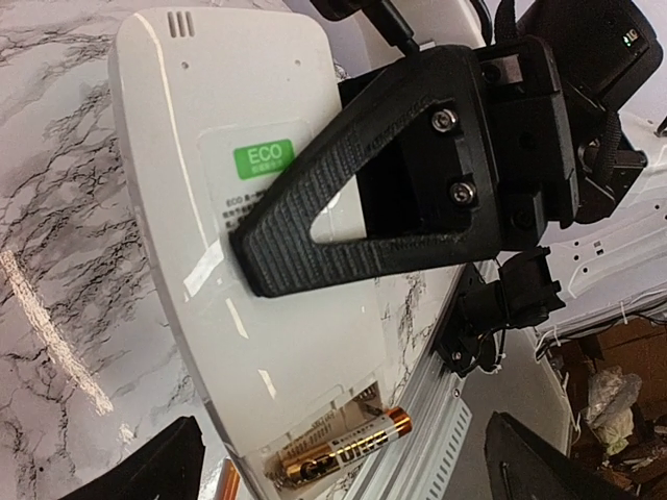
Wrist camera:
hand-cam up/down offset from the gripper axis to the yellowish-gold battery at pixel <339, 449> ... down 3 mm
